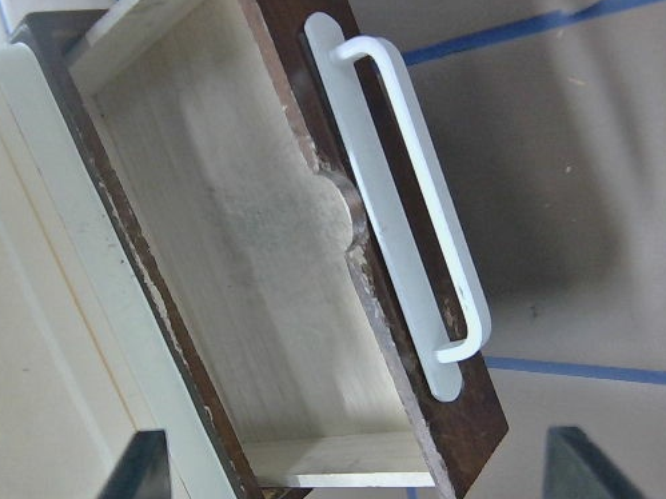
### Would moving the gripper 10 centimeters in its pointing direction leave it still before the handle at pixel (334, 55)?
Yes

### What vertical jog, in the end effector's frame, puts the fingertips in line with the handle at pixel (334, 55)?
11.6 centimeters up

